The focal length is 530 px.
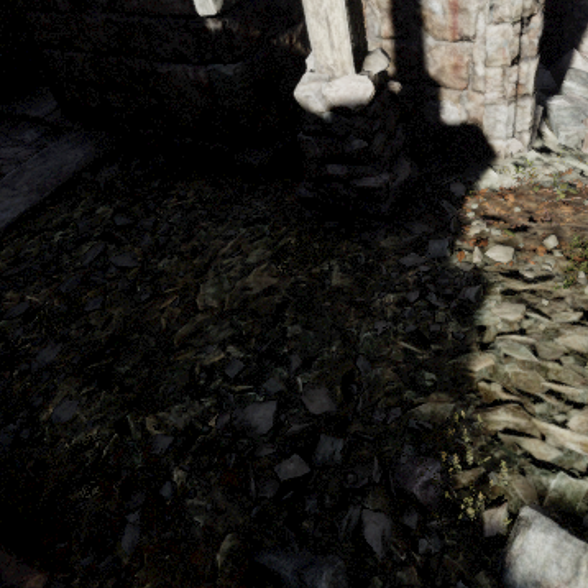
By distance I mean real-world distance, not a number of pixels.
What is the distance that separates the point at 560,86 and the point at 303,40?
124 inches

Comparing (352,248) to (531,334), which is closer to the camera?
(531,334)

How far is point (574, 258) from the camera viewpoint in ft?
11.4

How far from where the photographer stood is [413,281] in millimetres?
3501

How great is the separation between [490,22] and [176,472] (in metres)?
3.75

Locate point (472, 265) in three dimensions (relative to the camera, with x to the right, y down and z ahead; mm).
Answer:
(1199, -214, 3523)

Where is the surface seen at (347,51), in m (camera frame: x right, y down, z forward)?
(0.34, -1.58, 3.22)

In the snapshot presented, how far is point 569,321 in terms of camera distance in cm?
303

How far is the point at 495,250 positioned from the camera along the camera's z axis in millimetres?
3488

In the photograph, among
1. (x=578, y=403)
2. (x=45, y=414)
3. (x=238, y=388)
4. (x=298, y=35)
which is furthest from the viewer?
(x=298, y=35)

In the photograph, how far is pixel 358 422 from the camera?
9.25 ft

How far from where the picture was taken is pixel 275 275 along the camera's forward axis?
3824 mm

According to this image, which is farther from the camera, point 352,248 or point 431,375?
point 352,248

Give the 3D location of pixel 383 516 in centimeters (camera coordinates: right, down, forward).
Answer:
(40, 96, 246)

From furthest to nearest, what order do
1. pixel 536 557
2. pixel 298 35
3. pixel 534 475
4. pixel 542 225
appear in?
pixel 298 35 > pixel 542 225 > pixel 534 475 > pixel 536 557

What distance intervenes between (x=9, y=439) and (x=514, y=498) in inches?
111

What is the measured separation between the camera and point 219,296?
379cm

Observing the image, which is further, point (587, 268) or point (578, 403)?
point (587, 268)

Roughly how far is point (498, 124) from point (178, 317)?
3.12 meters

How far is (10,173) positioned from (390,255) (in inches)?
181

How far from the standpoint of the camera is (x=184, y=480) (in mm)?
2854

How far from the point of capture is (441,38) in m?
4.14

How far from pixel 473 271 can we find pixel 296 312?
3.96 ft
